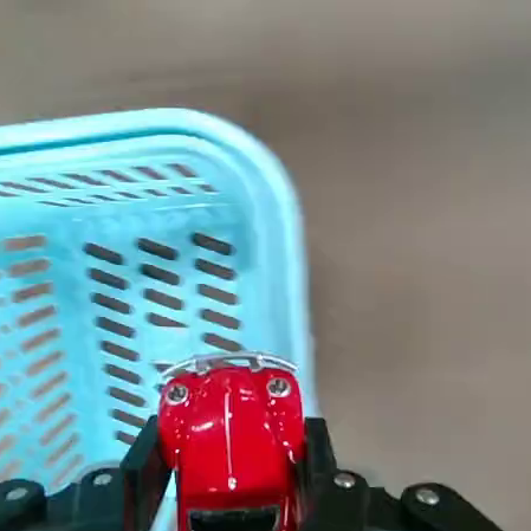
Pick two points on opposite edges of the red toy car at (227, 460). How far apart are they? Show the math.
Real size: about 3.9 cm
Opposite edges: (166, 460), (299, 460)
Size in pixels = 299 - 166 = 133 px
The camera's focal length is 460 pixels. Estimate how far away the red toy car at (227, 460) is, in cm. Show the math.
Distance from the camera = focal length * real size / size in pixels = 460 * 3.9 / 133 = 13.5 cm
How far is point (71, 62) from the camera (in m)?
0.364
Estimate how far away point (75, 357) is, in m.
0.402
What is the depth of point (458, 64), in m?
0.351
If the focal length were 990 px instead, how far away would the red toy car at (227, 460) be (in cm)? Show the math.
Distance from the camera = focal length * real size / size in pixels = 990 * 3.9 / 133 = 29.0 cm
